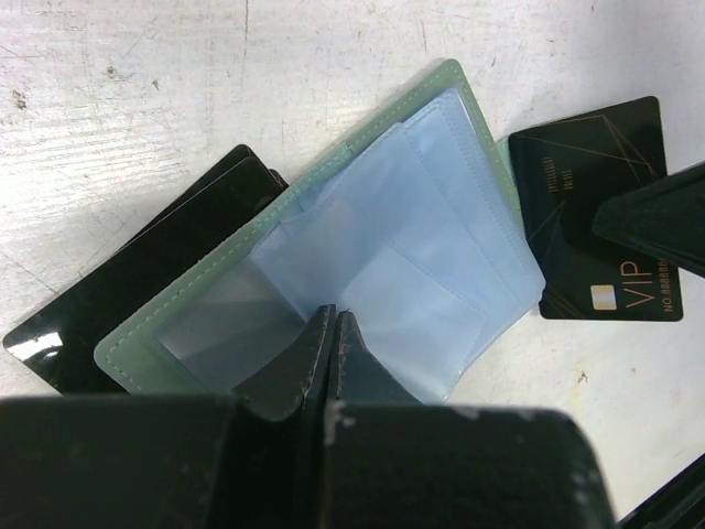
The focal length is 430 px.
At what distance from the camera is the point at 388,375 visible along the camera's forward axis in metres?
0.090

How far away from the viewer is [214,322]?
13.5 centimetres

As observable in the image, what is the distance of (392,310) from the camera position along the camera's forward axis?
0.161 meters

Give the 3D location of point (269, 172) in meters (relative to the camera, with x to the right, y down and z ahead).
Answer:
(-0.026, -0.032, 0.142)

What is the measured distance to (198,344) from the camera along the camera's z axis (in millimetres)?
134

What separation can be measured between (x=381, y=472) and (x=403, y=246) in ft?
0.435

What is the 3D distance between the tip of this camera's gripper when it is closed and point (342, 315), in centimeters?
1.2

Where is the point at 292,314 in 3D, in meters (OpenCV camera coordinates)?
(-0.019, 0.015, 0.146)

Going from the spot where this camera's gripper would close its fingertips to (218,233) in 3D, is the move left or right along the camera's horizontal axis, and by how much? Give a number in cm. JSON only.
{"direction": "left", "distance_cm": 3.7}

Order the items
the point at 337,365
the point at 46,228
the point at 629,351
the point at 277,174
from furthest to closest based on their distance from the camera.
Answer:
the point at 629,351
the point at 277,174
the point at 46,228
the point at 337,365

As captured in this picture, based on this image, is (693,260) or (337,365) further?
(693,260)

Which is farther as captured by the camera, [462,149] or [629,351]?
[629,351]

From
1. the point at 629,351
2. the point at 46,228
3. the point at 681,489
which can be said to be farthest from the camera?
the point at 681,489

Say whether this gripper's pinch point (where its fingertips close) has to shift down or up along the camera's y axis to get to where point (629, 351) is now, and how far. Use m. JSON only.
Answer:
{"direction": "down", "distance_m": 0.030}

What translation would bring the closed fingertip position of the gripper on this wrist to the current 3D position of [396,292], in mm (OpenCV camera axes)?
(22, -9, 12)

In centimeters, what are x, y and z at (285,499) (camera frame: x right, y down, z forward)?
(-0.9, 3.2, 5.9)

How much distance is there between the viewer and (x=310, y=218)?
144 mm

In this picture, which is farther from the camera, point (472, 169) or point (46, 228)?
point (472, 169)

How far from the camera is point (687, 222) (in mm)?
145

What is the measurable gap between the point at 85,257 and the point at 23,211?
0.019 meters

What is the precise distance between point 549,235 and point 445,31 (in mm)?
93

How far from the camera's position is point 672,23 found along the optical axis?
23.2 cm

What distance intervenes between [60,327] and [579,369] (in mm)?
233

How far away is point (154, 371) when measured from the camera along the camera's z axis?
0.129 metres

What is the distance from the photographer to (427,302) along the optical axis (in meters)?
0.167

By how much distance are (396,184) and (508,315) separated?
0.252ft

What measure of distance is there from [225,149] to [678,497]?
0.366 metres
